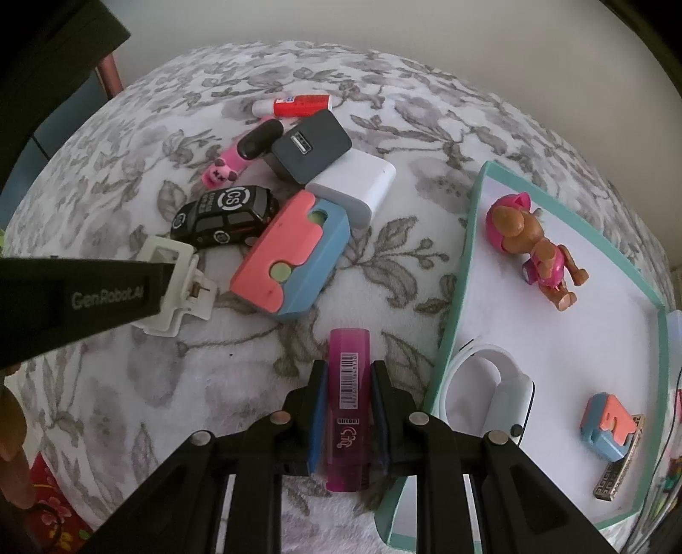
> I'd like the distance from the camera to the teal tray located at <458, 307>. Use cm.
Looks like 11.3 cm.
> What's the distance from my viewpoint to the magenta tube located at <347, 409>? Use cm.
Somewhere near 10.9 cm.
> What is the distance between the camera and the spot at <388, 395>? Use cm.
The depth is 9.1 cm.
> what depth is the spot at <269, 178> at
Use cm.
About 16.6 cm from the camera.
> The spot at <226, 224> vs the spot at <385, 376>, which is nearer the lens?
The spot at <385, 376> is in front.
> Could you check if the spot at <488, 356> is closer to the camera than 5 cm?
no
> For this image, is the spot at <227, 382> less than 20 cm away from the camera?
yes
